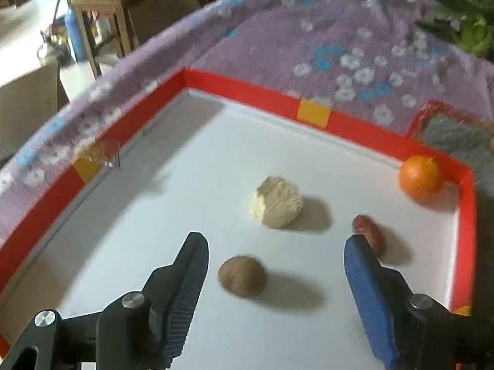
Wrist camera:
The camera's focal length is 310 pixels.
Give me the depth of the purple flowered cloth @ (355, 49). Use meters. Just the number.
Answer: 0.356
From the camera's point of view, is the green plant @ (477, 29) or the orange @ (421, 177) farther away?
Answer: green plant
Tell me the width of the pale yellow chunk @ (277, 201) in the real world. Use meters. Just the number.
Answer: 0.030
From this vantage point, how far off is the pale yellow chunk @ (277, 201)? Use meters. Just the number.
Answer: 0.185
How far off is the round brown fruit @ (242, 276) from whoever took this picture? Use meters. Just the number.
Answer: 0.148
